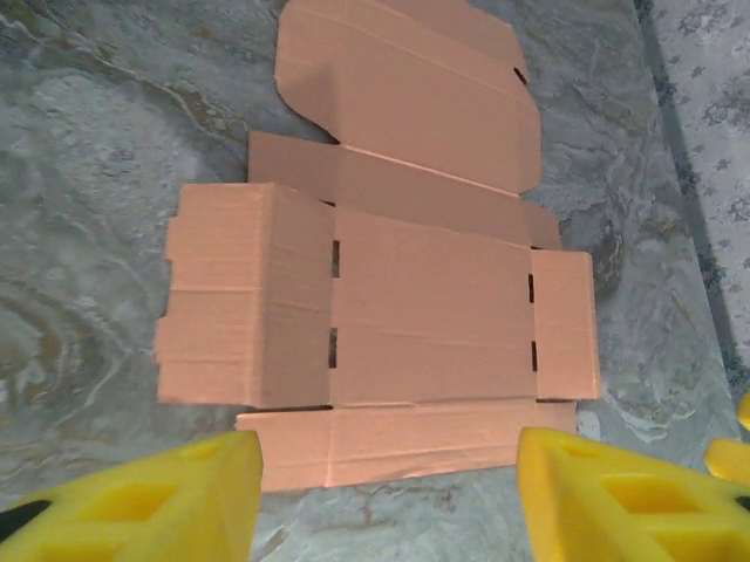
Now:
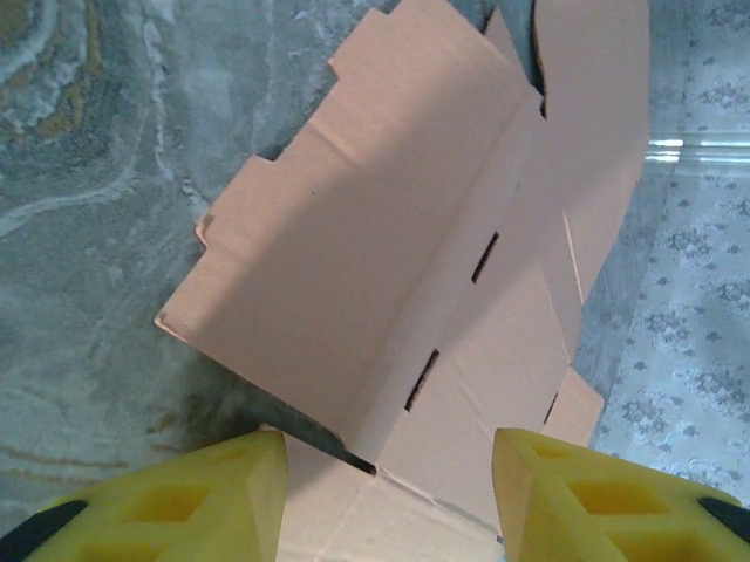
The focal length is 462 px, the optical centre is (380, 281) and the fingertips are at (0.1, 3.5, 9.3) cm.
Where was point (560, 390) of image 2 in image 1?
[533, 270]
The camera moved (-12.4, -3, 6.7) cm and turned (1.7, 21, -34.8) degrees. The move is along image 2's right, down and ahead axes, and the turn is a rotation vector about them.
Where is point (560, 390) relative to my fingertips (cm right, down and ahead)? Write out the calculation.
Match in image 1: (533, 270)
Lens distortion: small
Without the rotation = (533, 270) rotated by (-1.7, -21, 34.8) degrees = (344, 320)
Parallax in x = 344 − 560 = -216 px
Pixels from centre = 344 − 380 = -36 px
Depth = (focal length × move right − pixels from centre × move ahead) ÷ parallax = (462 × (-12.4) − (-36) × 6.7) ÷ (-216) = (-5728.8 − (-241.2)) ÷ (-216) = -5487.6 ÷ (-216) = 25.4 cm
Right of the camera = (x − centre x) × depth ÷ focal length = (560 − 380) × 25.4 ÷ 462 = 9.9 cm
Down from the camera = (y − centre y) × depth ÷ focal length = (390 − 281) × 25.4 ÷ 462 = 6.0 cm
From the fingertips = (right, down, depth) − fingertips = (9.9, 6.0, 25.4) − (0.1, 3.5, 9.3) = (9.8, 2.5, 16.1) cm
If I closed now, would that point be between the fingertips? no
